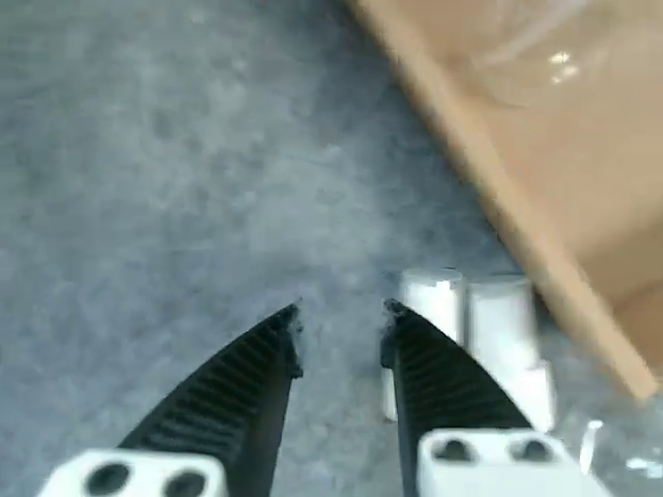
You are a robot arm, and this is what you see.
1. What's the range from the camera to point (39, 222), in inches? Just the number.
6.1
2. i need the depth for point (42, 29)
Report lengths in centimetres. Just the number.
14.4
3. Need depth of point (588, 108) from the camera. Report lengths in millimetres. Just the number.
126
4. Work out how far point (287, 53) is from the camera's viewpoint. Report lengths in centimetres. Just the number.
13.6
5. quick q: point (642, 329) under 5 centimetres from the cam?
no
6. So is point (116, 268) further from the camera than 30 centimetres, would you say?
no
